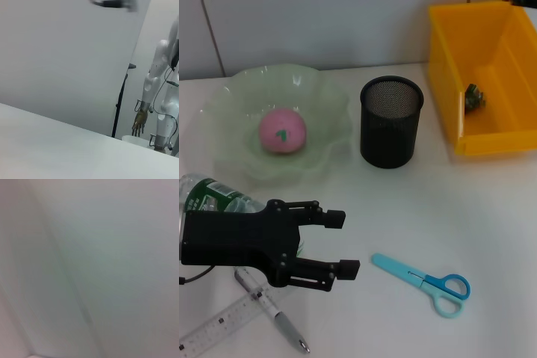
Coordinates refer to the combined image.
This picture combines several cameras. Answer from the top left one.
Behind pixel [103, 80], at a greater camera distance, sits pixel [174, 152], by 119 centimeters.
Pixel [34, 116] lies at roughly 77 centimeters from the camera.
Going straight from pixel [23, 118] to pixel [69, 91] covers 12 centimeters.
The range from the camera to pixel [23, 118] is 75 centimeters.
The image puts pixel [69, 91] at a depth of 82 centimeters.
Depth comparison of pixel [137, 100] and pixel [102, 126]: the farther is pixel [137, 100].
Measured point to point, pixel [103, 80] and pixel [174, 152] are 129 centimeters apart.
